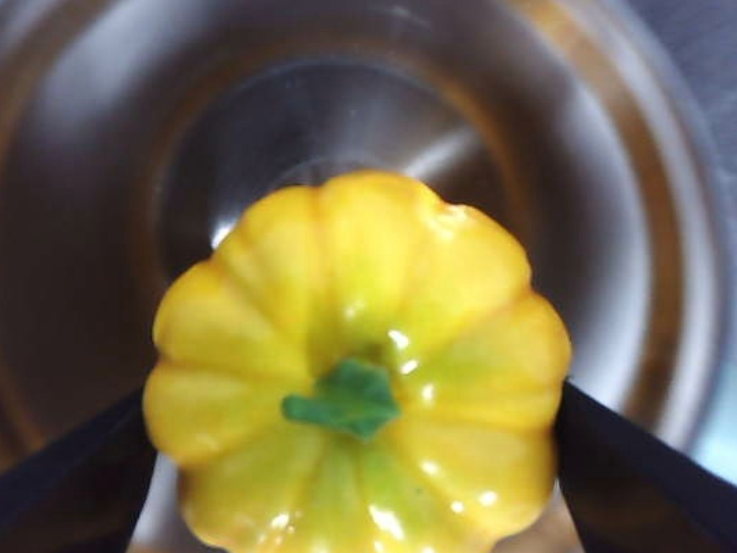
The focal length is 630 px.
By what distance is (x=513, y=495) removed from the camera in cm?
10.3

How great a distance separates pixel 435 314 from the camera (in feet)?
0.35

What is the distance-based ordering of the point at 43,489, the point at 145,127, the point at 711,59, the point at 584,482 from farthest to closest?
the point at 711,59 > the point at 145,127 > the point at 584,482 > the point at 43,489

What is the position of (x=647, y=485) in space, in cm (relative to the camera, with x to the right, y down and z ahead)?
(3.7, 2.8, 8.6)

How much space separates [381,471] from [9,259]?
0.09m

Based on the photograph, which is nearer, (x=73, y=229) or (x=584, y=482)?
(x=584, y=482)

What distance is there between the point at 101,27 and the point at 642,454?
0.12m

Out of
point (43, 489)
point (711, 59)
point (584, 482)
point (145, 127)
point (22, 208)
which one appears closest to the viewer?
point (43, 489)

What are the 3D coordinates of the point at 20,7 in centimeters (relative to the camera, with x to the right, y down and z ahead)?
(-6.2, -4.8, 10.9)

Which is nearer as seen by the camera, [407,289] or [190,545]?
[407,289]

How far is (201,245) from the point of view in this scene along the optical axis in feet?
0.62

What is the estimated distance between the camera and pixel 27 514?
79 mm

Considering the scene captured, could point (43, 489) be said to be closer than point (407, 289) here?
Yes

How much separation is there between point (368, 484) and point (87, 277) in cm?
9.4

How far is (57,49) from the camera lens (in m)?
0.12

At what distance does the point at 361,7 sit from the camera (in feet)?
0.50

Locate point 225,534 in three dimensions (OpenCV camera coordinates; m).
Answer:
(-0.023, 0.042, 0.103)

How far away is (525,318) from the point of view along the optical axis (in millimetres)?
109

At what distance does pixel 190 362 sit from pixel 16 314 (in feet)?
0.19

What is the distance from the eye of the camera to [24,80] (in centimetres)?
12.1

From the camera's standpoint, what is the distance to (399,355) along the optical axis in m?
0.10

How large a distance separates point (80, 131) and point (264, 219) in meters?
0.06

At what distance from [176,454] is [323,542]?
0.03 meters
